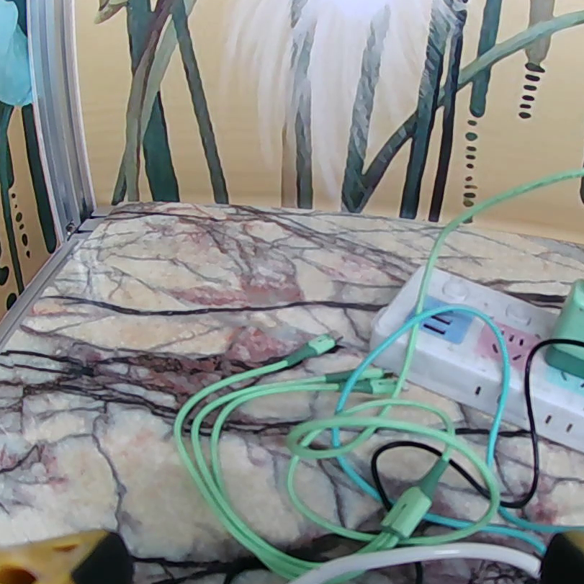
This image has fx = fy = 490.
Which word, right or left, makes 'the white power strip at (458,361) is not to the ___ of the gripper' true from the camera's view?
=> left
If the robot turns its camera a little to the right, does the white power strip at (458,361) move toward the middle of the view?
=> yes
